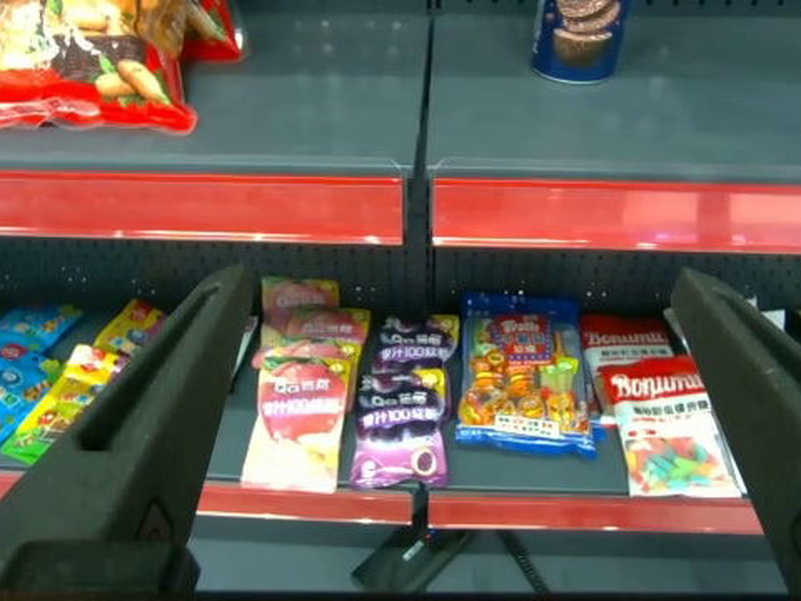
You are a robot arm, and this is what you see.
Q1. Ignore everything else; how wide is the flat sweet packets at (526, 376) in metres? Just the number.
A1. 0.149

